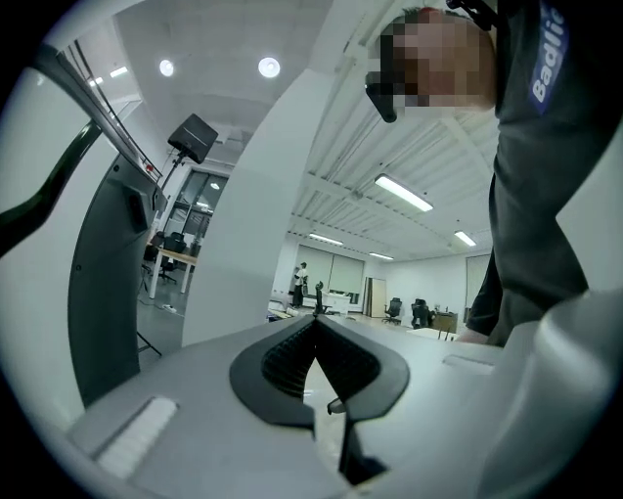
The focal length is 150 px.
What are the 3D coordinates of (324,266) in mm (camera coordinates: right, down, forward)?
(484, 654, 5578)

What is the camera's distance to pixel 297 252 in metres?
5.602

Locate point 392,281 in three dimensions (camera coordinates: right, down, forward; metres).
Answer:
(3.072, 1.222, 5.128)

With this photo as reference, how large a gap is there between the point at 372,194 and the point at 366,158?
0.866 metres

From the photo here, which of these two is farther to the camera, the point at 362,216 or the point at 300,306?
the point at 300,306

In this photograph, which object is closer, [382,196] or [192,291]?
[192,291]

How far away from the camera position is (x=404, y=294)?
4603 mm

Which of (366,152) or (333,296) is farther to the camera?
(333,296)

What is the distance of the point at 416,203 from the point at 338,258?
12.651 ft

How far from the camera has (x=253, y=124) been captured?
11.789 ft

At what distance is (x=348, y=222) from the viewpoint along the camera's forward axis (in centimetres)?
399.9

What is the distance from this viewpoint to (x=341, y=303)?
17.320ft

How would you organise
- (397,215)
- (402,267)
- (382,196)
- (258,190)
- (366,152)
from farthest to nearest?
(402,267), (397,215), (382,196), (366,152), (258,190)

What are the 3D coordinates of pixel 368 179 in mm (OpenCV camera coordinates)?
(878, -1082, 2064)

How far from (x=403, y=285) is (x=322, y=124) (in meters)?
5.360

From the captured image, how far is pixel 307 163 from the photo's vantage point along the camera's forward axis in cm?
218.2

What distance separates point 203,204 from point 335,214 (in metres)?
5.643

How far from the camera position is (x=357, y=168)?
2050mm

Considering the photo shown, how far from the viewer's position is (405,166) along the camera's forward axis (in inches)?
68.47

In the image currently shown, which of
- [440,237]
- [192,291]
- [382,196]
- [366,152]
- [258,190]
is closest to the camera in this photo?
[192,291]

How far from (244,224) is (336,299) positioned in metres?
5.328

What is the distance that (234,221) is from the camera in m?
0.414

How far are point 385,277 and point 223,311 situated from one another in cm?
604.4
